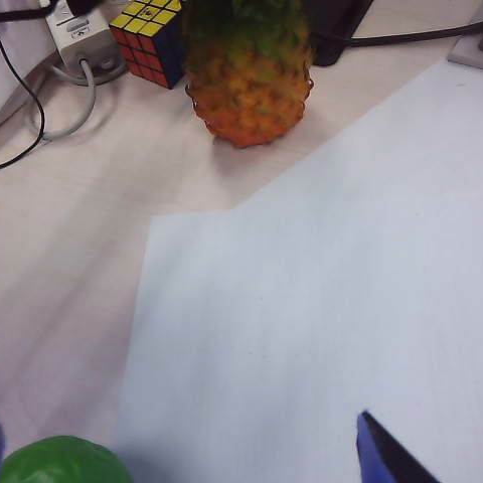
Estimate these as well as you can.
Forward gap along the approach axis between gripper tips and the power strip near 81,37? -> Around 42.2 centimeters to go.
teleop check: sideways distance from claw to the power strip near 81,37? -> 13.6 centimeters to the left, roughly.
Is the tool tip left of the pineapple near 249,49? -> yes
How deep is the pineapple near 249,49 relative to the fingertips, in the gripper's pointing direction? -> Estimated 26.5 centimeters.
